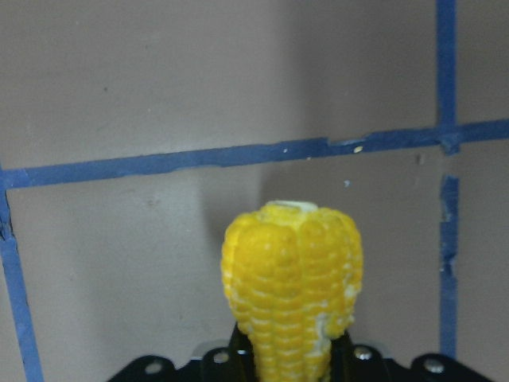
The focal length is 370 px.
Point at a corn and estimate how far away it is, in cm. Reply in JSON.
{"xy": [292, 260], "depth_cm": 11.5}
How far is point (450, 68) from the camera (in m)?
0.184
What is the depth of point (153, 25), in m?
0.179
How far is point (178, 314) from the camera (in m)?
0.206
